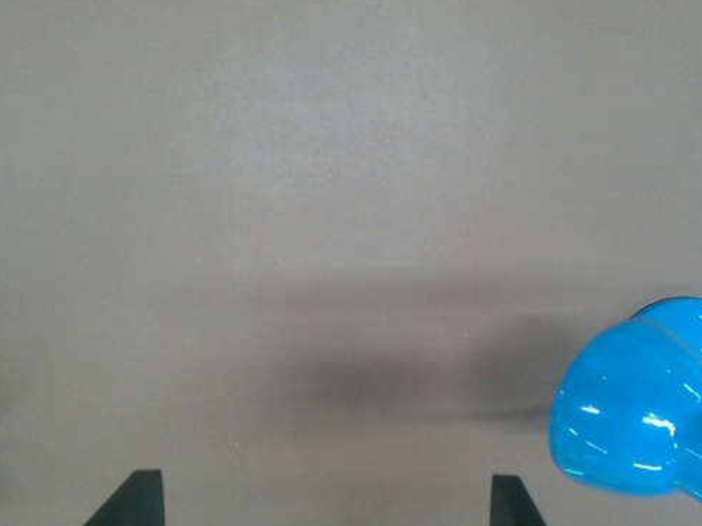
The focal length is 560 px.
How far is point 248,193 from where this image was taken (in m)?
0.53

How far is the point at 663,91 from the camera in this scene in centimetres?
50.7

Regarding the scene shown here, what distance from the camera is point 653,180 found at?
0.52 metres

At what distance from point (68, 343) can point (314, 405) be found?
0.828ft

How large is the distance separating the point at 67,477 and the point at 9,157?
32.6 centimetres

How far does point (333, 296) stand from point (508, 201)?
18.9 centimetres

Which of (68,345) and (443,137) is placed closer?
(443,137)

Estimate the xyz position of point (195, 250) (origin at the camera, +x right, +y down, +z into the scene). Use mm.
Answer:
(-149, -12, 541)

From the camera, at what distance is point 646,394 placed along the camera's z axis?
30.5 cm

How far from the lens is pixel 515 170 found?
1.710 feet

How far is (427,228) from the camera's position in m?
0.53

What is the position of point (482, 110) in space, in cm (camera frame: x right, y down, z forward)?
(12.1, -14.1, 51.5)

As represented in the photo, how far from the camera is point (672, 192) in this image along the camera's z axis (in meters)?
0.52

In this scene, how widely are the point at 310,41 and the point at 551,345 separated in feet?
1.21

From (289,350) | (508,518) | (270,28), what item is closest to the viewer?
(508,518)

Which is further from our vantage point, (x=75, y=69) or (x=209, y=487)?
(x=209, y=487)

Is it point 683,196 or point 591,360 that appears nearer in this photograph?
point 591,360

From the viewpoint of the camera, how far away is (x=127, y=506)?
0.415 ft

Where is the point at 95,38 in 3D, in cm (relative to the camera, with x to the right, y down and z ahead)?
(-23.2, -20.4, 51.9)

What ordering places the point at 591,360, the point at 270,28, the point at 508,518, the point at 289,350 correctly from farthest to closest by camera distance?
the point at 289,350 → the point at 270,28 → the point at 591,360 → the point at 508,518

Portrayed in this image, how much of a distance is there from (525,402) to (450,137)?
0.27 meters

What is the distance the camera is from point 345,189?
0.53 meters

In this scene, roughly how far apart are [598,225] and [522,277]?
0.09m
